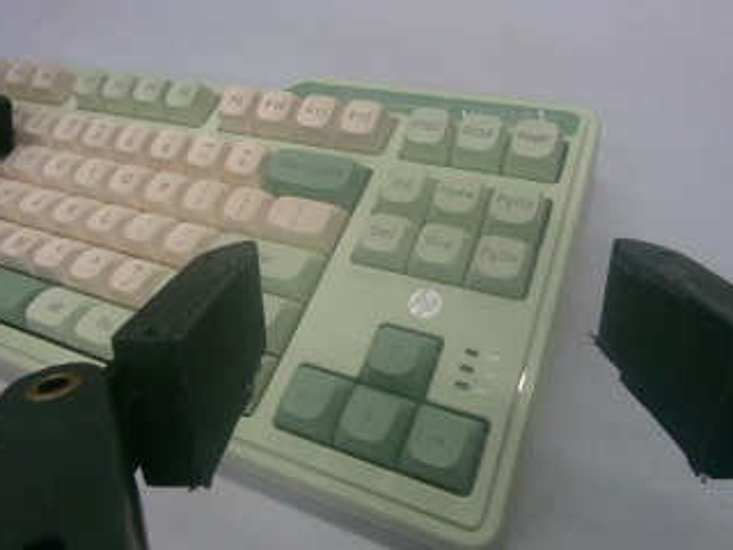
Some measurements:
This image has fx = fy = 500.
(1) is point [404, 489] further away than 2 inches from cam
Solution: yes
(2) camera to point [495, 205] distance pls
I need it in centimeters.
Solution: about 15.3 centimeters
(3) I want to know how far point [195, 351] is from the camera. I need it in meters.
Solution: about 0.074 meters
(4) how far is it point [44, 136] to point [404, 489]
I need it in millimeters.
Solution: about 217 millimeters
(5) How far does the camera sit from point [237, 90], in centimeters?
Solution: about 20.8 centimeters
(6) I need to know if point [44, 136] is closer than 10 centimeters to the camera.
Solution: no
